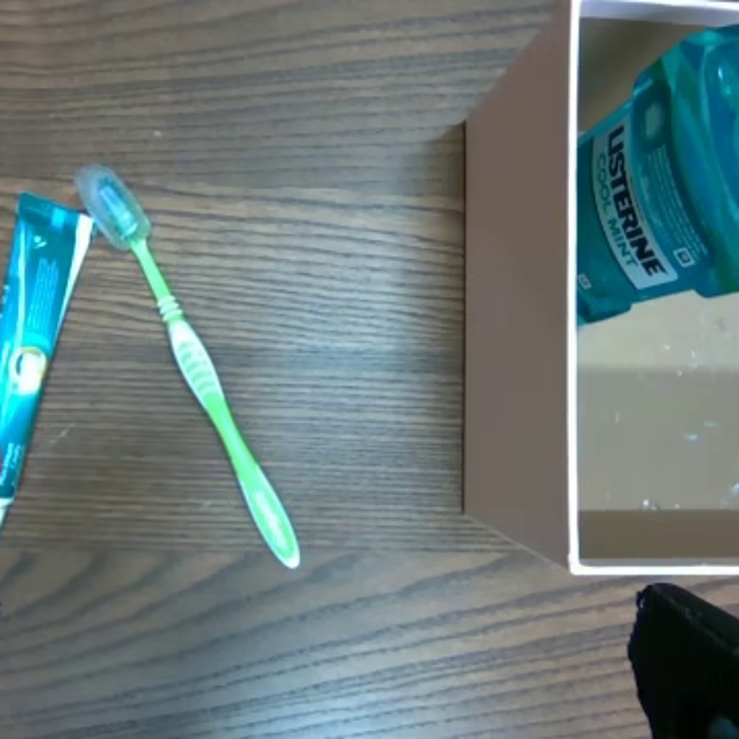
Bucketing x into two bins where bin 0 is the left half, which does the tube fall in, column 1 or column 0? column 0
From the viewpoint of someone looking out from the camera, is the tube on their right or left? left
